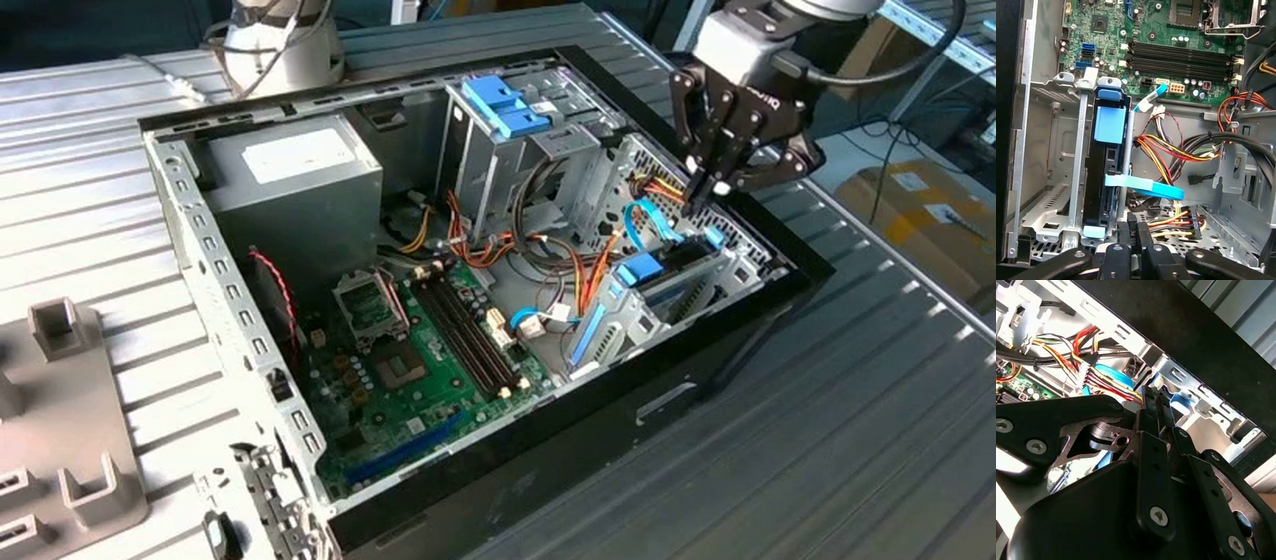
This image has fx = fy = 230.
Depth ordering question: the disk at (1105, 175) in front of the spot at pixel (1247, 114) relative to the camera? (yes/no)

Yes

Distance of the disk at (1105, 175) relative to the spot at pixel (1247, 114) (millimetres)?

Approx. 201 mm

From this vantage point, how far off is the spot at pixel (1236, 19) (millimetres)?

Approx. 323 mm

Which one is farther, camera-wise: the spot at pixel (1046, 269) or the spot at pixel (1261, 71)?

The spot at pixel (1261, 71)

